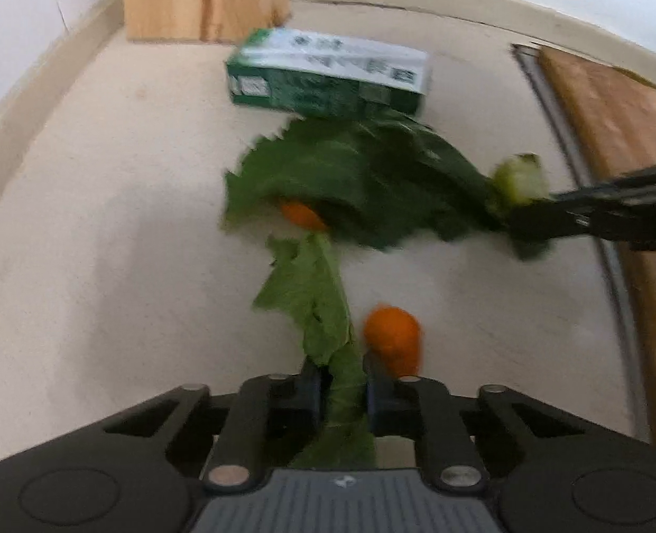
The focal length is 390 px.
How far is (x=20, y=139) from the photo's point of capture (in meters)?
0.238

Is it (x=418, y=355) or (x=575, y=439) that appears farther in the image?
(x=418, y=355)

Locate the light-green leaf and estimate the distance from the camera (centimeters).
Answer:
(312, 292), 15.3 centimeters

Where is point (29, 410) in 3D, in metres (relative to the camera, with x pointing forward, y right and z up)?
(0.155, -0.160, -0.076)

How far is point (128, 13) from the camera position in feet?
0.939

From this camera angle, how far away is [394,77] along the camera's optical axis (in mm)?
222

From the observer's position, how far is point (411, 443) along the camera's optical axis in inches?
6.30

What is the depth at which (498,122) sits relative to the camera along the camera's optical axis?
0.886ft

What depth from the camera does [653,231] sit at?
10.8cm

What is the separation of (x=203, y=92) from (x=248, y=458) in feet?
0.928

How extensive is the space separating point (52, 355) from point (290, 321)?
13.4 cm

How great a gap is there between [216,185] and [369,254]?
0.330 feet

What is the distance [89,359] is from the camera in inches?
6.79

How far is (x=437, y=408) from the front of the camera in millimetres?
85

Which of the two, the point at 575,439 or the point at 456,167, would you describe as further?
the point at 456,167

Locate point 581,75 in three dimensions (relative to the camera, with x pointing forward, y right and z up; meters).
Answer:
(0.284, 0.238, 0.182)

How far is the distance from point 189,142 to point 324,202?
4.61 inches

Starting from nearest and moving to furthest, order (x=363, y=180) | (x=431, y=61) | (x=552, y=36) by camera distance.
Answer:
(x=363, y=180)
(x=431, y=61)
(x=552, y=36)
